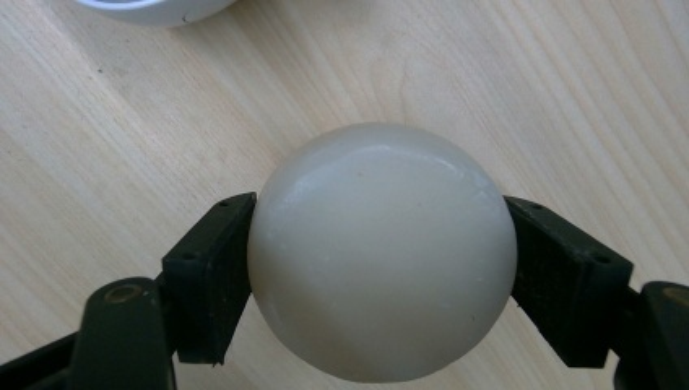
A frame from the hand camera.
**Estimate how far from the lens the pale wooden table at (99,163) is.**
14.8 centimetres

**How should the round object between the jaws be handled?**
Grip it evenly from both sides so that its smooth, rounded surface doesn't slip.

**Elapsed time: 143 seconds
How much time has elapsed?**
143 seconds

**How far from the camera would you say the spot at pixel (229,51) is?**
14.5 centimetres

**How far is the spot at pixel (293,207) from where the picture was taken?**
7.8 centimetres

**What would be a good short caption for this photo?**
Black gripper around a smooth, pale round object

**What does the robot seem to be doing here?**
It seems to be grasping or releasing a pale round object with its gripper.

